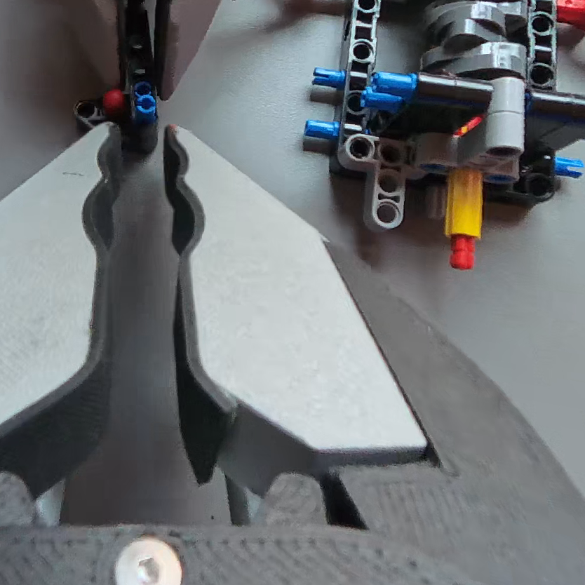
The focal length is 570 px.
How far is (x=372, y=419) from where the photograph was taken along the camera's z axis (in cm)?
7.6

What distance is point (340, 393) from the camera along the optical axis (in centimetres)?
7.8

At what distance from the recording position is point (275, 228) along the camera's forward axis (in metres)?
0.10

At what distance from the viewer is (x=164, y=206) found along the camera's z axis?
0.15 meters

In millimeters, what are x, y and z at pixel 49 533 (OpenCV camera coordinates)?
(-23, 22, 54)

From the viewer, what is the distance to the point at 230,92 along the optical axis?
16.1cm

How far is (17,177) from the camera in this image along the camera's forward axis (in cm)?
14.6

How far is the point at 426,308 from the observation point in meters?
0.16

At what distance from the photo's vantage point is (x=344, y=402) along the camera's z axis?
77 mm

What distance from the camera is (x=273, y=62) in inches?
6.49
